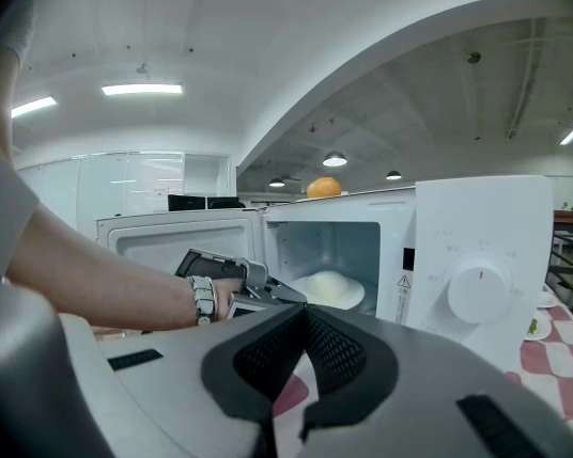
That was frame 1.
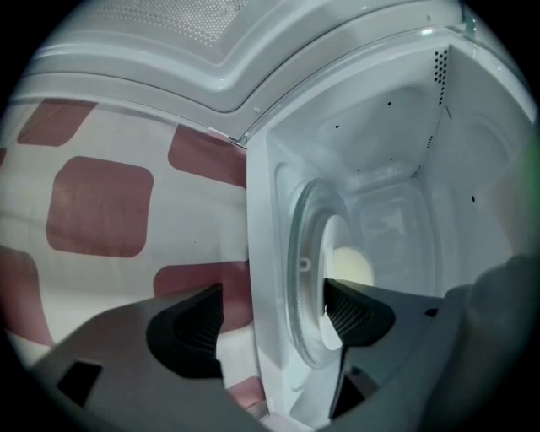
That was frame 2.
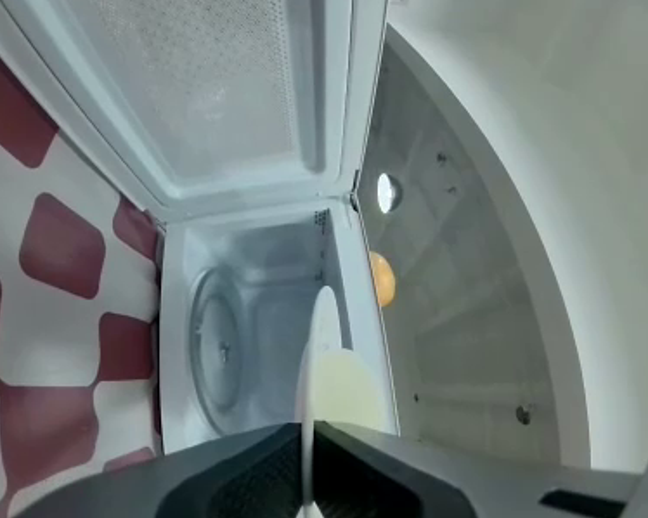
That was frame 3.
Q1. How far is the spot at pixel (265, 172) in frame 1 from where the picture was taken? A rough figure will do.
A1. 5.3 meters.

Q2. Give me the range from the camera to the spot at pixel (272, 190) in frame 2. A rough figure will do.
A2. 0.1 meters.

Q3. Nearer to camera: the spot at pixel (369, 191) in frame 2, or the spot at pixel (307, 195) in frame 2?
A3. The spot at pixel (307, 195) in frame 2.

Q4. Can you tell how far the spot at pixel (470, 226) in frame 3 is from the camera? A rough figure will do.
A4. 3.2 meters.

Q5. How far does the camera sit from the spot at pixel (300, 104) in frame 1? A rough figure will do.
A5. 1.4 meters.

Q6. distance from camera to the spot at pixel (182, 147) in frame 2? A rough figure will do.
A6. 0.1 meters.

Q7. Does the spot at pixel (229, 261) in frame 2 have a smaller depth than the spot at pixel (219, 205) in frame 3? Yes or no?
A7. Yes.

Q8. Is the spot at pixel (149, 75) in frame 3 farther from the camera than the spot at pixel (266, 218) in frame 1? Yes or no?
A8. No.

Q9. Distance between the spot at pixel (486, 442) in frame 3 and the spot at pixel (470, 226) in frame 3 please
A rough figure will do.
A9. 2.9 meters.

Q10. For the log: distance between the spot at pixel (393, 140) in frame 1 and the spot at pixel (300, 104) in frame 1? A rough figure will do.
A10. 3.6 meters.

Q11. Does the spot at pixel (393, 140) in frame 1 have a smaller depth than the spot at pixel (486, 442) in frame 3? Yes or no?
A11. No.

